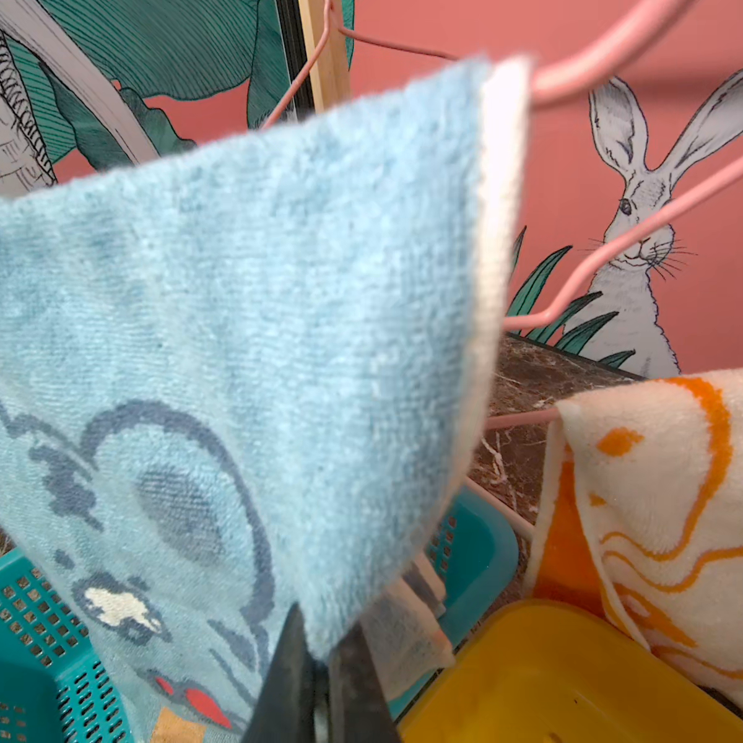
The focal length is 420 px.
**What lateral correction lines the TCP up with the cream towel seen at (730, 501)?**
About 150 millimeters right, I think.

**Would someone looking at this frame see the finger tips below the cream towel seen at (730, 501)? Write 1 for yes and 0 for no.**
1.

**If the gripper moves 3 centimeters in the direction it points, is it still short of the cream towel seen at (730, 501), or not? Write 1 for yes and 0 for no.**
1

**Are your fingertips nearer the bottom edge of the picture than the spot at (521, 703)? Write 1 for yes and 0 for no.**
0.

